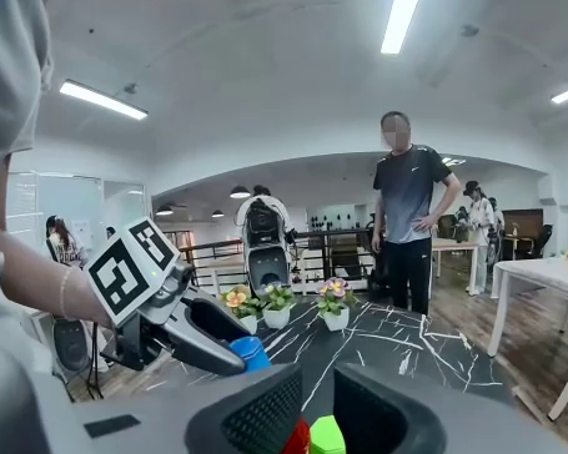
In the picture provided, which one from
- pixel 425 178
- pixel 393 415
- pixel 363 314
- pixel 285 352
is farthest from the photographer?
pixel 425 178

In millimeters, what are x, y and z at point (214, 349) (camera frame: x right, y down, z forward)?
(-75, 119, 163)

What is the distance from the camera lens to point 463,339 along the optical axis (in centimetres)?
27.9

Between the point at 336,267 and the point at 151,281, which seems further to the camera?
the point at 336,267

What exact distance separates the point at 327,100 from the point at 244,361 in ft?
10.507

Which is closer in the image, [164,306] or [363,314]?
[164,306]

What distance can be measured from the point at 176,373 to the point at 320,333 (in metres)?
0.398

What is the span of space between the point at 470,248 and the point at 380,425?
292.2 cm

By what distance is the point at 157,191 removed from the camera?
3.420 m

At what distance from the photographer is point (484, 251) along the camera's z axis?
65.87 inches

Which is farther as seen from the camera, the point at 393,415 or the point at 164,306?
the point at 164,306

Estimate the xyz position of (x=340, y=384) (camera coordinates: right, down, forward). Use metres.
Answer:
(0.028, 0.084, 0.075)

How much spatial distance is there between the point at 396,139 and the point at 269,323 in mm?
1390

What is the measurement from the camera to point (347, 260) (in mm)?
3210

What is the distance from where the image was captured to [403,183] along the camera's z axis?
112.5cm

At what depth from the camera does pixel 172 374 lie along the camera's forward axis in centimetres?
35.1

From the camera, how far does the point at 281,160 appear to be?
9.319ft

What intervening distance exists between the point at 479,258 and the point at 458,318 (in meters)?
1.056

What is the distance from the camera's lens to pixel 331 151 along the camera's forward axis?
104.93 inches

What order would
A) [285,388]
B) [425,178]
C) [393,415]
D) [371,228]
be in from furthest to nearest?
[371,228]
[425,178]
[285,388]
[393,415]

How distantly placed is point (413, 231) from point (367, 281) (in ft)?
5.319

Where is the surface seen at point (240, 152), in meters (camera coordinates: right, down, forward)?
(-0.686, -1.155, 2.971)

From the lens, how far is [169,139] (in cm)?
319.7
